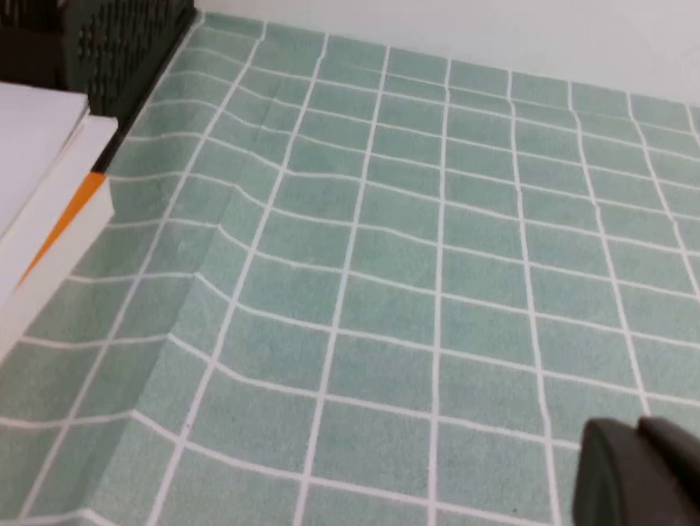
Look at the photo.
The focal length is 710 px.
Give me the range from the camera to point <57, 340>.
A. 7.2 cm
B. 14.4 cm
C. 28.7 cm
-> C. 28.7 cm
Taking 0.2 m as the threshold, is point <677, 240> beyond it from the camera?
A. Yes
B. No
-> A. Yes
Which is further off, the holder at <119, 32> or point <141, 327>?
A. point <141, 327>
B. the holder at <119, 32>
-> B. the holder at <119, 32>
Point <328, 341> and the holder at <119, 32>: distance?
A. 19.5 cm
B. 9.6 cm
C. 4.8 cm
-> A. 19.5 cm
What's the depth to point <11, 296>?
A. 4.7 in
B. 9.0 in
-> B. 9.0 in
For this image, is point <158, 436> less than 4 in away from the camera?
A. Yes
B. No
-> B. No
